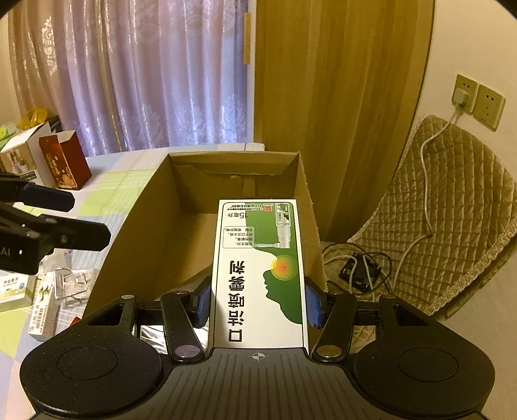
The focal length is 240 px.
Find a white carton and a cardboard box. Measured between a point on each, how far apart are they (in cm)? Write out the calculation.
White carton: at (257, 309), depth ≈ 11.5 cm
Cardboard box: at (61, 149), depth ≈ 41.5 cm
Offset across the image ≈ 51.2 cm
Depth offset = 41.5 - 11.5 = 30.0 cm
Distance = sqrt(offset across the image^2 + depth offset^2) = sqrt(51.2^2 + 30.0^2) = 59.3 cm
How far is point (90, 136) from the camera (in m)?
1.291
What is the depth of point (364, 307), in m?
0.084
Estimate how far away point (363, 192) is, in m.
0.809
